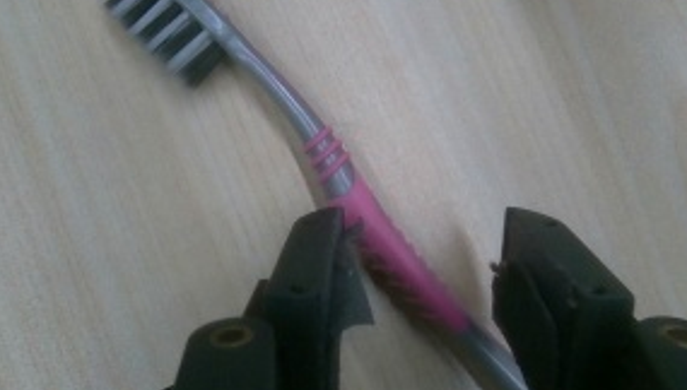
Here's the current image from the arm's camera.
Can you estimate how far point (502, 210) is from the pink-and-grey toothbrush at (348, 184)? 0.038 m
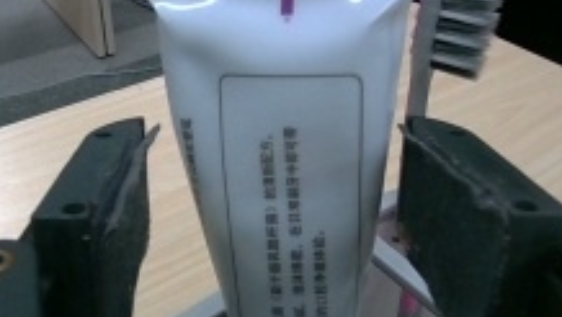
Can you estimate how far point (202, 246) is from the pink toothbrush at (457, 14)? 0.204 m
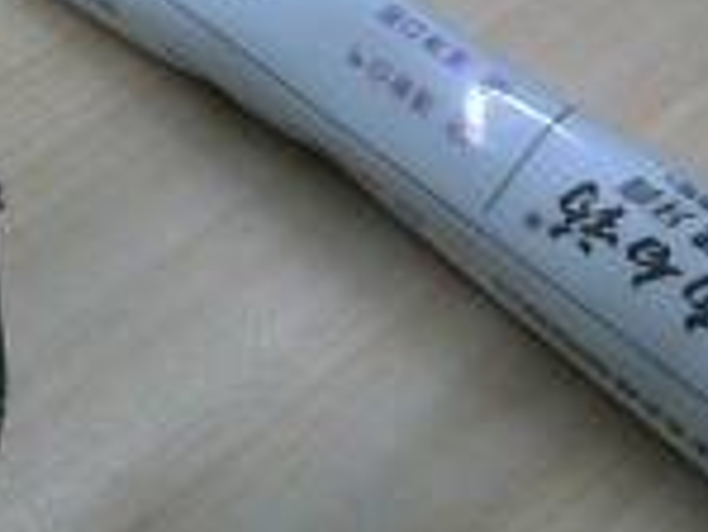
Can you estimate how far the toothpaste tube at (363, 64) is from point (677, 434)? 0.059 m
